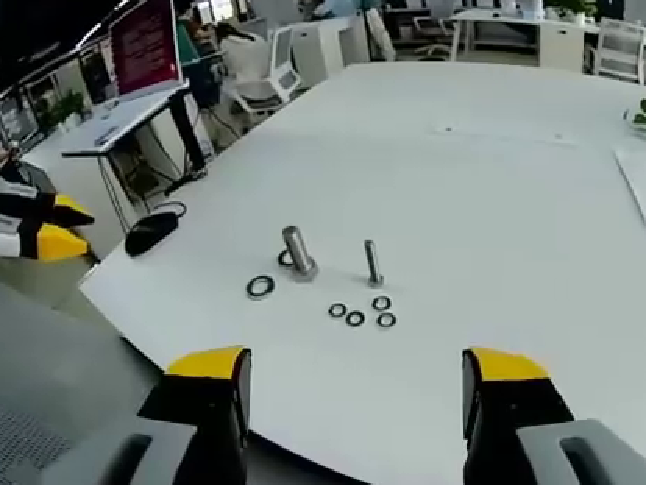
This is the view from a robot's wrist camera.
[request] What distance separates the red-lit monitor at pixel 145,41 from the camera?
a: 12.5 inches
b: 6.6 inches
c: 23.8 inches
d: 3.5 inches
[reply] c
[request] I'm trying to tell which is farther from the camera, the point at 387,283 or the point at 570,346.
a: the point at 570,346
b: the point at 387,283
[reply] b
[request] is the point at 278,217 nearer to camera compared to the point at 114,128
a: Yes
b: No
[reply] a
[request] Tell me the distance from the viewpoint to the point at 170,457.
a: 1.1 inches
b: 0.6 inches
c: 2.1 inches
d: 4.0 inches
[reply] c
[request] What's the depth of the point at 350,131 in this frame?
a: 9.8 inches
b: 26.1 inches
c: 16.0 inches
d: 6.0 inches
[reply] b
[request] distance from camera to the point at 440,49?
a: 235.8 inches
b: 140.6 inches
[reply] b
